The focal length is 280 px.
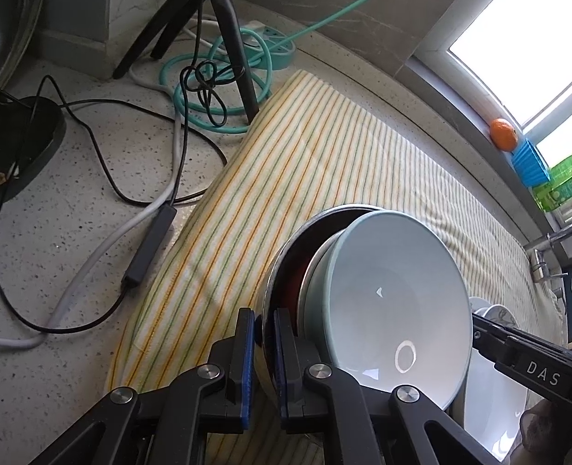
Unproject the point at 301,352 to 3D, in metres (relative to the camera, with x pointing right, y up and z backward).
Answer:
(0.006, -0.040, -0.090)

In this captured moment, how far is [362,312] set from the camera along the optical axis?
13.7cm

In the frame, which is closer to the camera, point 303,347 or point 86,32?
point 303,347

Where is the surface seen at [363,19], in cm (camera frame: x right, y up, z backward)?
(14.1, 36.7, -37.5)

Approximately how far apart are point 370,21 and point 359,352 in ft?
1.647

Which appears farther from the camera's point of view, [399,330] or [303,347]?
[399,330]

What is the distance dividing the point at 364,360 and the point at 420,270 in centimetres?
6.9

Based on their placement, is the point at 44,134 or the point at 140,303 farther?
the point at 44,134

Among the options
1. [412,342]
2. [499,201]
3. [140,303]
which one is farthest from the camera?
[499,201]

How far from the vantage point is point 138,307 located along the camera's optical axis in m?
0.165

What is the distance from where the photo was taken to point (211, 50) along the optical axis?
262mm

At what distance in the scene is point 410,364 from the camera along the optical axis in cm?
13.7

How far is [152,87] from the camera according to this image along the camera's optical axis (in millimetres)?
276

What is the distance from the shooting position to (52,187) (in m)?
0.188

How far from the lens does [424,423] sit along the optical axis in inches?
2.17

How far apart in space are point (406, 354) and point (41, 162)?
328mm

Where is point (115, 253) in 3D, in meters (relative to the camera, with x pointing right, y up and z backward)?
(-0.133, -0.016, -0.193)

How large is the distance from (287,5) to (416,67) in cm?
26.7

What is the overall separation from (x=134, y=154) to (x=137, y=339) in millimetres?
173

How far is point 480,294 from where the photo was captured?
1.014ft

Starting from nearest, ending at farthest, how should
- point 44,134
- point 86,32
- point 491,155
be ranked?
point 44,134, point 86,32, point 491,155

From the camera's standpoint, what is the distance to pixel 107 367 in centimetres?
15.6

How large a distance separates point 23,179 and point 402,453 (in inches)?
12.19
